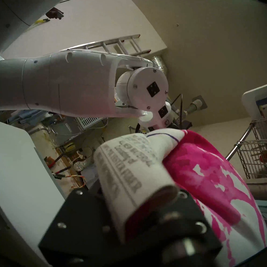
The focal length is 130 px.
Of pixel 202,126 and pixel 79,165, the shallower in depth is pixel 79,165.
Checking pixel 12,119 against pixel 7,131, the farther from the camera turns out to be pixel 12,119.
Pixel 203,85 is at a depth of 7 feet.
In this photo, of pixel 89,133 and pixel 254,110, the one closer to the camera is pixel 254,110.
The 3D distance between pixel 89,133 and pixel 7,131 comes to 6 feet.
